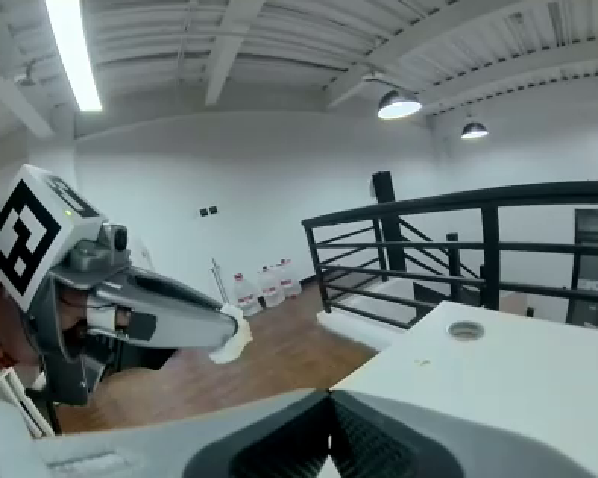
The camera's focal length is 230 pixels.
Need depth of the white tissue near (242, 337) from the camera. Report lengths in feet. 0.6 feet
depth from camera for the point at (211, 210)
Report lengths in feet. 9.6 feet
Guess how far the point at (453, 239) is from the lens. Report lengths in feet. 10.5 feet
